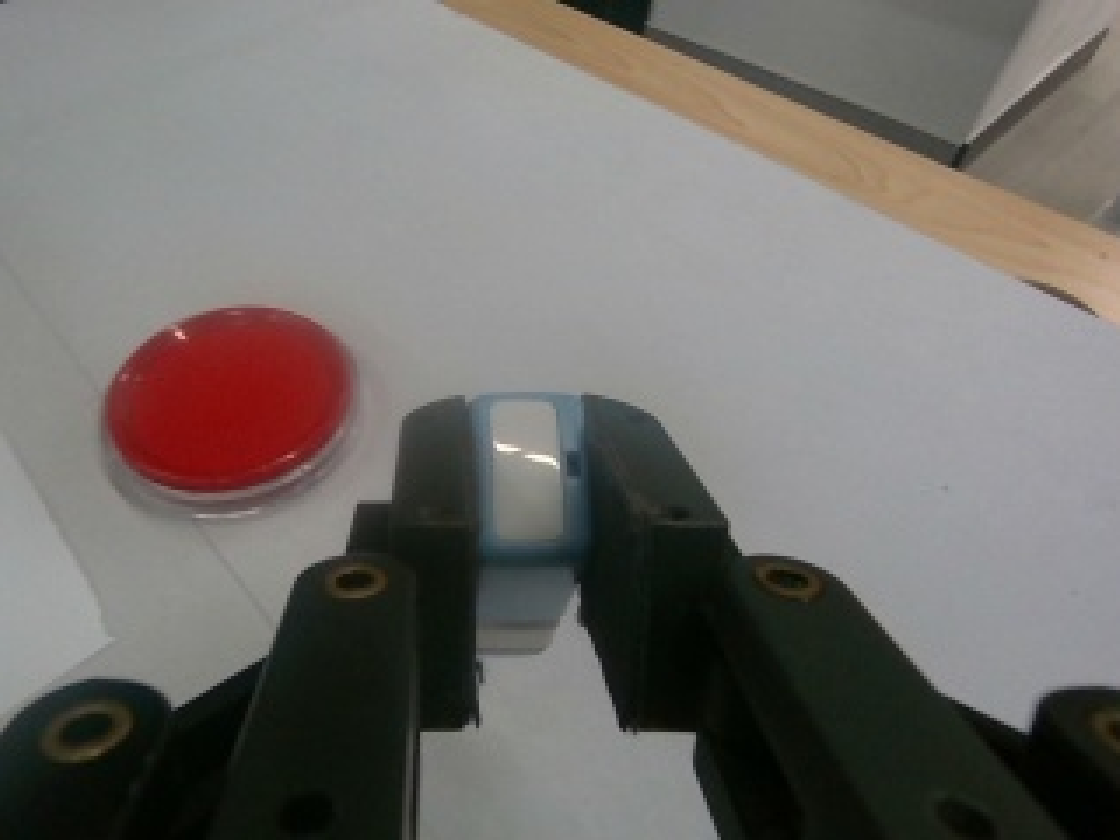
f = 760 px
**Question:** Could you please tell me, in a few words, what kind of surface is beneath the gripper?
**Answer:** A white-covered tabletop with a wooden edge.

**Question:** Work out how far the red dish @ (232, 404) is from the camera's viewpoint. Reply in plain English.
**Answer:** That's 23.4 centimetres.

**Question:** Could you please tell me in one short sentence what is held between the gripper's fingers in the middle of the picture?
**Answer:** It is a small light blue and white object with a shiny, pale panel on top.

**Question:** Tell me the width of the red dish @ (232, 404) in the real world. Reply in plain English.
**Answer:** Probably around 7.5 centimetres.

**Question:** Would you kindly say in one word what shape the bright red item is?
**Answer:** Round.

